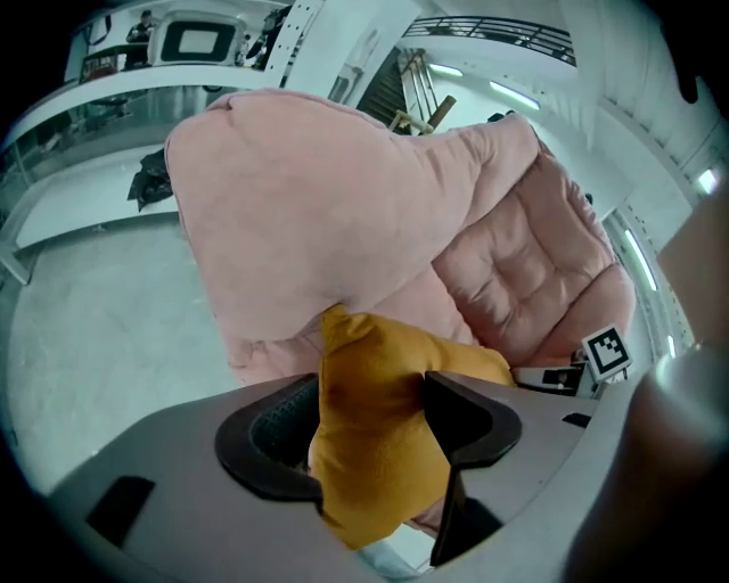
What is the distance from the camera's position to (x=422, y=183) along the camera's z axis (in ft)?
0.516

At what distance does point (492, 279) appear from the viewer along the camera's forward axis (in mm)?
355

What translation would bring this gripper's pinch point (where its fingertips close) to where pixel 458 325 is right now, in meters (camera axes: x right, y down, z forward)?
(0.178, 0.022, 0.227)

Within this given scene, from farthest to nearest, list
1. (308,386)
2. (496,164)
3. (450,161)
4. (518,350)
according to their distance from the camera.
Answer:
(518,350), (496,164), (450,161), (308,386)

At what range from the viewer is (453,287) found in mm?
355

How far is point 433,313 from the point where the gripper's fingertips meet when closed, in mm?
210

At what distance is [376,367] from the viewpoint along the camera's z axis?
0.084 meters

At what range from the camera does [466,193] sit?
23.9 centimetres

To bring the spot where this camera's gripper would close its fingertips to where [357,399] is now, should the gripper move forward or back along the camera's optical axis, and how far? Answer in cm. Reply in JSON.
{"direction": "back", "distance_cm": 3.0}

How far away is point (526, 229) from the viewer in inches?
12.53

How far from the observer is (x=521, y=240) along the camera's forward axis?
0.324m

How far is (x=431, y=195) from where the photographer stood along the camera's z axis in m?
0.173

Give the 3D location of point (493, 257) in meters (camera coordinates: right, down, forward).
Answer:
(0.287, -0.075, 0.347)

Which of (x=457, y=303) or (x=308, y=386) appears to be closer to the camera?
(x=308, y=386)

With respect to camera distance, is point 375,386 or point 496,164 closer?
point 375,386

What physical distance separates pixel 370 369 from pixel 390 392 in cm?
1.6

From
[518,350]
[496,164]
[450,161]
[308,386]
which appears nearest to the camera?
[308,386]

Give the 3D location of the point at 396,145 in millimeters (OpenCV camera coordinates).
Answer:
(24, -136, 131)

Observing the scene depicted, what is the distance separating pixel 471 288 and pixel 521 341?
0.185m

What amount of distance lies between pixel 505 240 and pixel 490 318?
18.3 centimetres

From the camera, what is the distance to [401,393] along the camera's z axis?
8.3 centimetres

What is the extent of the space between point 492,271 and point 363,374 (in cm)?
41.1

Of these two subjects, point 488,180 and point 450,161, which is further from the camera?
point 488,180

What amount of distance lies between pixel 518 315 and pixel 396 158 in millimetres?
426

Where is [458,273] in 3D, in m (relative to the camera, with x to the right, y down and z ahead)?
(0.189, -0.034, 0.346)

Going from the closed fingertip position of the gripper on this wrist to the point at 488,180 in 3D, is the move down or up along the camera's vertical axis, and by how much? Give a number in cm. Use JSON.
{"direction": "up", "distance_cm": 27.3}

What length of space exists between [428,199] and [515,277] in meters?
0.340
